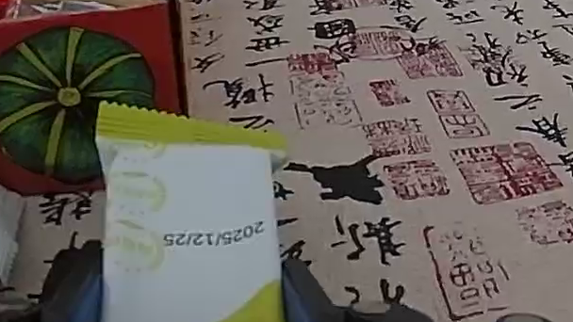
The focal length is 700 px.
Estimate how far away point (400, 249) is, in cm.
20.7
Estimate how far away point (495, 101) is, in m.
0.27
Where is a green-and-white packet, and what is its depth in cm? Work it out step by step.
Position in the image: (190, 279)
Edge pixels: (103, 286), (282, 297)
Span in the image = √((282 - 103)² + (297 - 286)²) = 179 px
True span ≈ 3.1 cm
Distance from the camera = focal length × true span / span in the image = 700 × 3.1 / 179 = 12.1 cm
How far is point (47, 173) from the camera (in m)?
0.24
